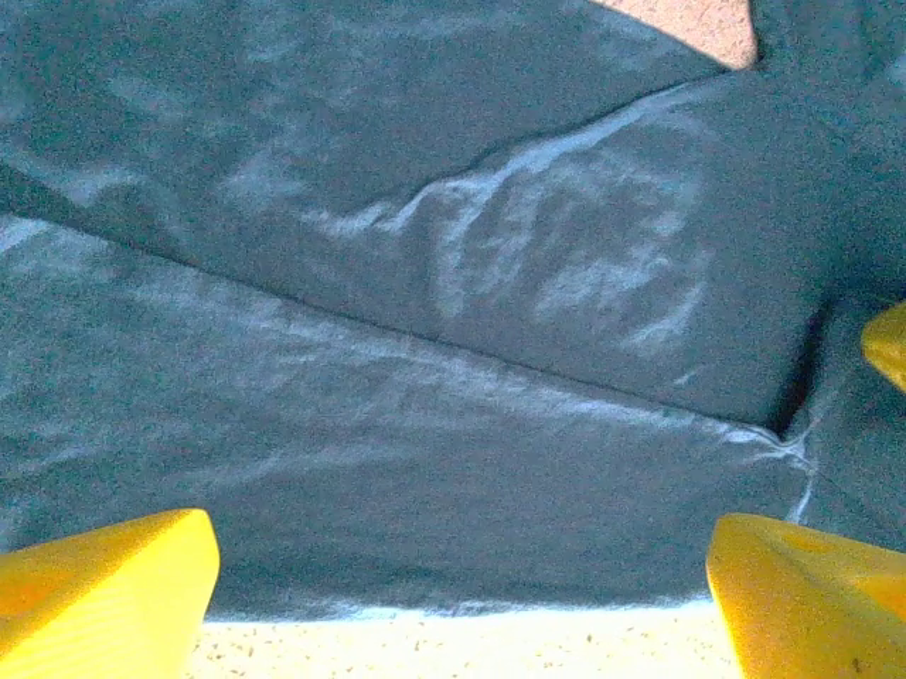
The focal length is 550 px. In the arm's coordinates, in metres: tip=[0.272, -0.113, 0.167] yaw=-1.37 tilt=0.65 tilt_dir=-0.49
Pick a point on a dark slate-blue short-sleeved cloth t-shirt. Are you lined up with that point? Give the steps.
Dark slate-blue short-sleeved cloth t-shirt: at (426, 355)
Spot straight below the gripper: (303, 424)
Error right in the picture ~ 0.056 m
Error up in the picture ~ 0.029 m
Picture right, in the arm's axes = (cos(yaw), sin(yaw)) = (cos(-1.37), sin(-1.37)) = (0.199, -0.980)
Picture up, in the arm's axes = (-sin(yaw), cos(yaw)) = (0.980, 0.199)
Move = error right * picture right + error up * picture up = 0.056 * (0.199, -0.980) + 0.029 * (0.980, 0.199) = (0.040, -0.049) m
Target = tip + move = (0.272, -0.113) + (0.040, -0.049) = (0.312, -0.162) m
Distance to move = sqrt(0.040**2 + (-0.049)**2) = 0.063 m
Lined up (within 0.02 m)? 0.063 >= 0.02, so no
